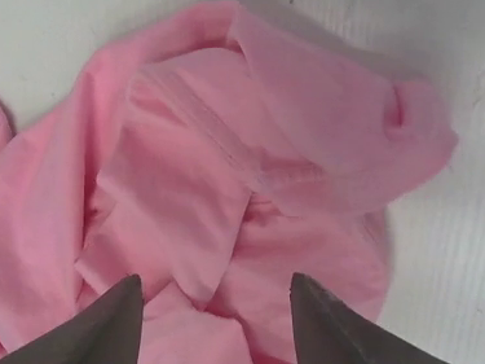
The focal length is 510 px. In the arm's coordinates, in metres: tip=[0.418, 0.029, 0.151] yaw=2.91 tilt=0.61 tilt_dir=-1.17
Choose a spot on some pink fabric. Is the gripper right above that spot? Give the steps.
Pink fabric: pixel (220, 157)
Where the gripper would land: (310, 168)
Error right in the image ~ -0.050 m
Error up in the image ~ -0.001 m
Image right, in the arm's axes = (cos(yaw), sin(yaw)) = (cos(2.91), sin(2.91)) = (-0.973, 0.230)
Image up, in the arm's axes = (-sin(yaw), cos(yaw)) = (-0.230, -0.973)
Move = error right * image right + error up * image up = -0.050 * (-0.973, 0.230) + (-0.001) * (-0.230, -0.973) = (0.049, -0.011) m
Target = tip + move = (0.418, 0.029) + (0.049, -0.011) = (0.467, 0.018) m
Distance to move = sqrt(0.049**2 + (-0.011)**2) = 0.050 m
Lined up (within 0.02 m)? 0.050 >= 0.02, so no
